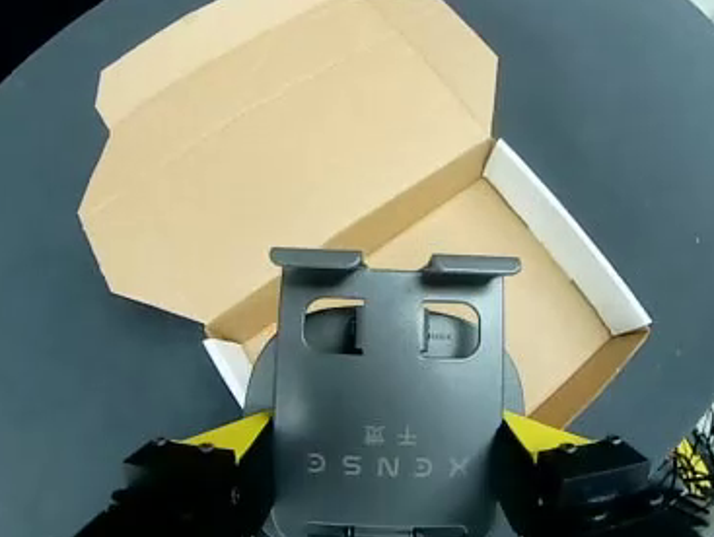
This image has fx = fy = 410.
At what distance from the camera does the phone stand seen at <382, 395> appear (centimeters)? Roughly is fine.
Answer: around 9 centimeters
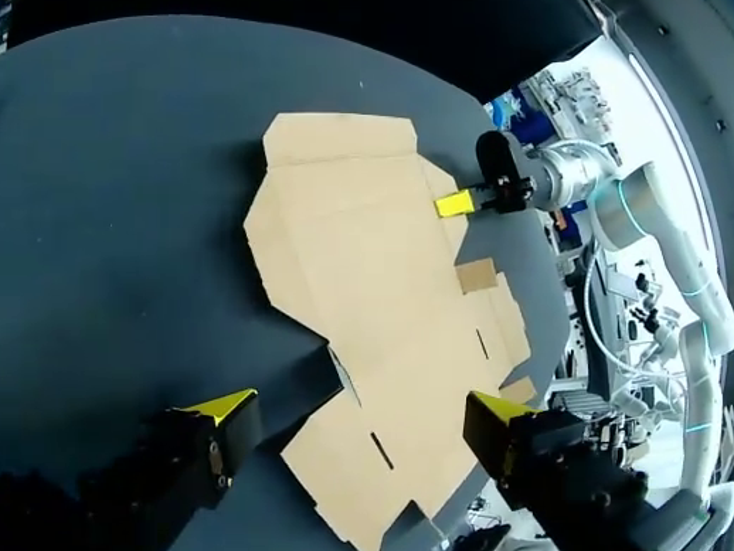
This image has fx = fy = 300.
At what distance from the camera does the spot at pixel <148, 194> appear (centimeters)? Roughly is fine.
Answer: around 16 centimeters
